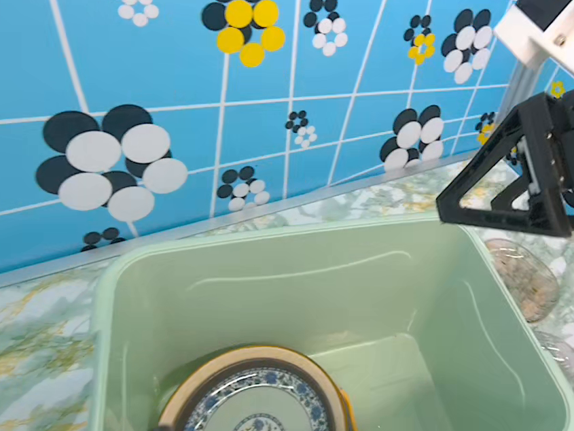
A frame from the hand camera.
Q1. Measure pixel <372, 225> to pixel <560, 230>, straight line. [inches] Answer in JSON.
A1. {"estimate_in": 10.7}

Q2. how far away is pixel <372, 225> from the camera in this shot
[inches] Answer in JSON.
A2. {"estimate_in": 18.4}

Q3. Check whether the distance from the camera to pixel <560, 230> exceeds 10 inches. Answer in JSON.
A3. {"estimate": false}

Q4. Is it pixel <202, 333> or pixel <500, 363> that's closer to the camera? Answer in JSON.
A4. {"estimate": "pixel <500, 363>"}

Q5. Which is closer: pixel <225, 219>, pixel <403, 325>? Answer in JSON.
A5. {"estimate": "pixel <403, 325>"}

Q6. Estimate how far from the lens pixel <453, 244> is. [inches] Answer in JSON.
A6. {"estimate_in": 19.3}

